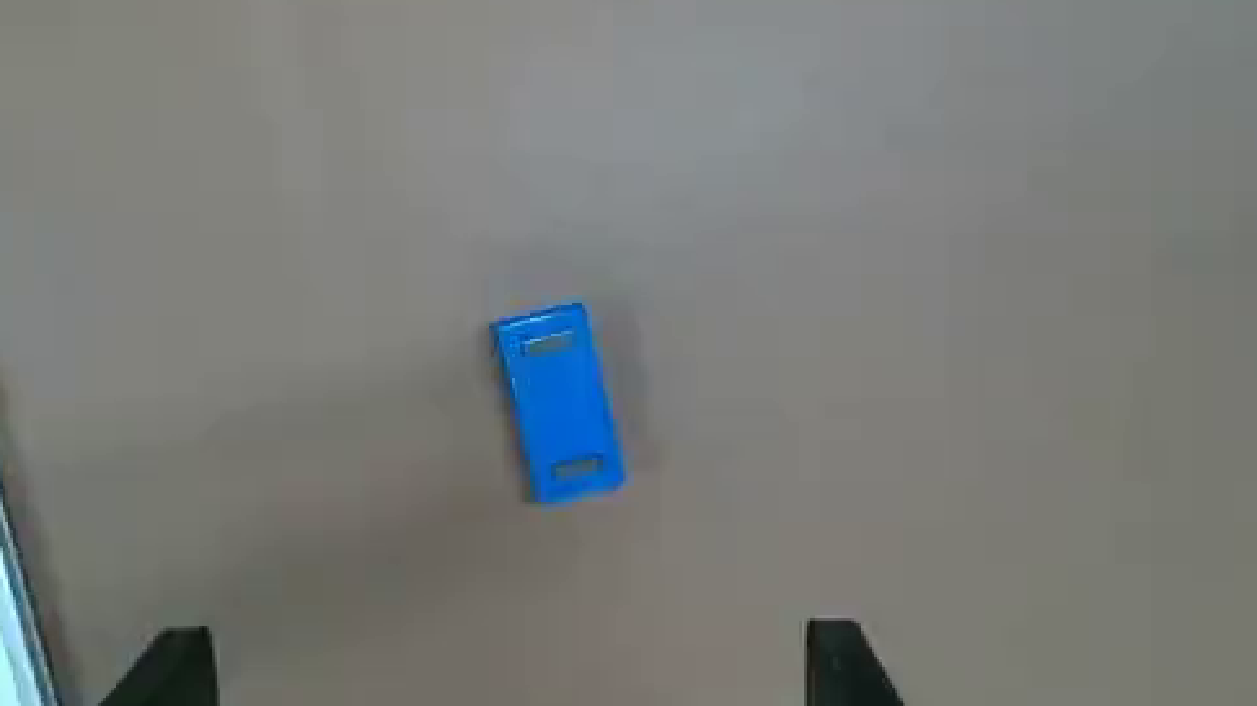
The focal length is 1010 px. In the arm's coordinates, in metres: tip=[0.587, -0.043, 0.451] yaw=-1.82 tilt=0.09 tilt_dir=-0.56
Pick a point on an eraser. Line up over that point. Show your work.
Eraser: at (559, 399)
Spot straight below the gripper: (543, 353)
Error right in the picture ≈ 0.009 m
Error up in the picture ≈ -0.027 m
Picture right, in the arm's axes = (cos(yaw), sin(yaw)) = (cos(-1.82), sin(-1.82)) = (-0.247, -0.969)
Picture up, in the arm's axes = (-sin(yaw), cos(yaw)) = (0.969, -0.247)
Move = error right × picture right + error up × picture up = 0.009 × (-0.247, -0.969) + (-0.027) × (0.969, -0.247) = (-0.028, -0.002) m
Goal = tip + move = (0.587, -0.043) + (-0.028, -0.002) = (0.559, -0.045) m
Length of the move = √((-0.028)² + (-0.002)²) = 0.028 m
Lined up already (within 0.02 m)? 0.028 ≥ 0.02, so no
